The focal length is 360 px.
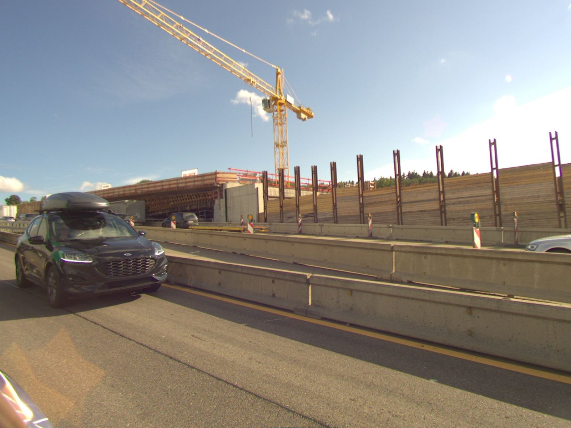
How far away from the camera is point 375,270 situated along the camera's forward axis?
27.3 feet

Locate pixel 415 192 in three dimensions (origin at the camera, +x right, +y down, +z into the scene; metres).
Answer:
(9.09, -1.43, 24.67)

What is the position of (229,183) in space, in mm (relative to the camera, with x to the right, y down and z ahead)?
(-6337, -3398, 40745)

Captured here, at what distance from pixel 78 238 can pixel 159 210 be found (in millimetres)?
45132

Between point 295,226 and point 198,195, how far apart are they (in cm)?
2087

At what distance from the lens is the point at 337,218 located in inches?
1135

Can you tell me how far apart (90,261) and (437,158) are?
22.5m

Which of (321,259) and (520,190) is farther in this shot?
(520,190)

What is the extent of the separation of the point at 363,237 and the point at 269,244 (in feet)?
37.2

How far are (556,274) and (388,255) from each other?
315 centimetres

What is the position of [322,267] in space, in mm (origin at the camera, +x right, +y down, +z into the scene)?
(1013, 1419, 9704)

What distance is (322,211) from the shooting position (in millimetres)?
29959

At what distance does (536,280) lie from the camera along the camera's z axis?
585 cm

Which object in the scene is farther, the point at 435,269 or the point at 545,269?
the point at 435,269

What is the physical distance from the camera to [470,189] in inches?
878

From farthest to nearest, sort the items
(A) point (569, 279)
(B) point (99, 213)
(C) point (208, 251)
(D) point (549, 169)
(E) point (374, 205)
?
(E) point (374, 205), (D) point (549, 169), (C) point (208, 251), (B) point (99, 213), (A) point (569, 279)

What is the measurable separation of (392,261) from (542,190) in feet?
56.3

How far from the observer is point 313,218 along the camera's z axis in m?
30.4

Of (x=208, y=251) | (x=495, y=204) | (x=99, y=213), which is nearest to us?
(x=99, y=213)

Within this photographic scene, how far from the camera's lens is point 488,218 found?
21.7m

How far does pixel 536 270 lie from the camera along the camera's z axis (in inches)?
230

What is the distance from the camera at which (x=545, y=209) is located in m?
19.8

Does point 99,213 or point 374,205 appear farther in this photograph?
point 374,205
